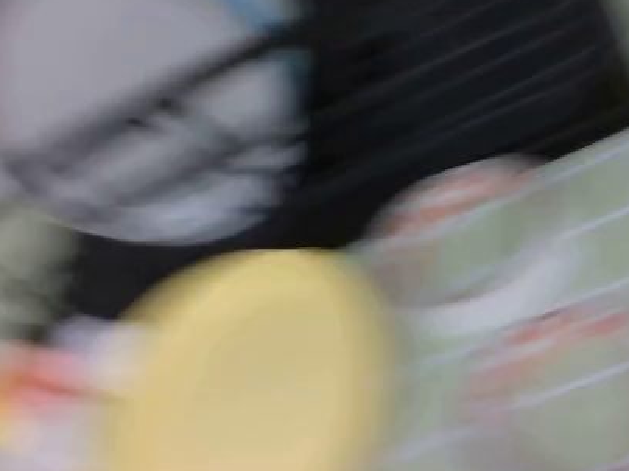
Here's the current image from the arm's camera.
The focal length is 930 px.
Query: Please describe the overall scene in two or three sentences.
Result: The scene is heavily affected by motion blur, and a rounded yellow object is prominent at the bottom. A rounded grey and white object appears at the upper left against a dark background, while a pale green surface with light lines occupies the right side. Patches of red and orange are visible at the lower left, and reddish patches appear on the right.
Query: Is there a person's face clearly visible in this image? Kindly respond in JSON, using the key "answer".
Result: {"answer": "no"}
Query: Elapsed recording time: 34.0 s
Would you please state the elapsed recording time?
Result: 34.0 seconds
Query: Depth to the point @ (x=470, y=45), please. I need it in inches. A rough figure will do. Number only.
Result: 18
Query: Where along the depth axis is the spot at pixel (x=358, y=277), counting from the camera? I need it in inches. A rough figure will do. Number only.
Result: 19
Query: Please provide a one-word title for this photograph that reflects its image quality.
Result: Blurred
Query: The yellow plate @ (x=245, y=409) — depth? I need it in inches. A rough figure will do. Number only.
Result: 18
